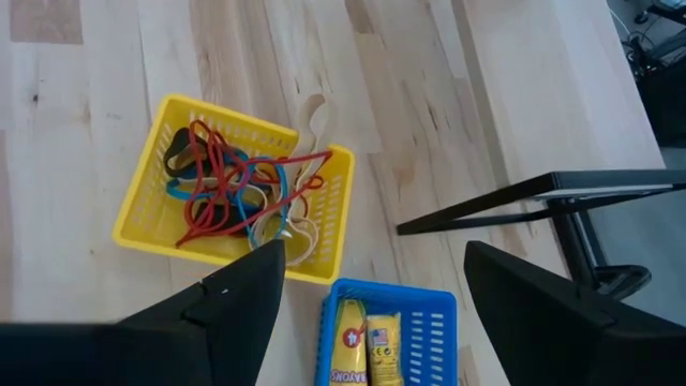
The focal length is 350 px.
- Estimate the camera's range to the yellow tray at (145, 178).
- Depth: 23.7 cm.
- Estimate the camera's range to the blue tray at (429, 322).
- Depth: 30.4 cm.
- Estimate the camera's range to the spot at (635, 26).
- Depth: 259.3 cm.
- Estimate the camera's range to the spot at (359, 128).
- Depth: 37.6 cm.
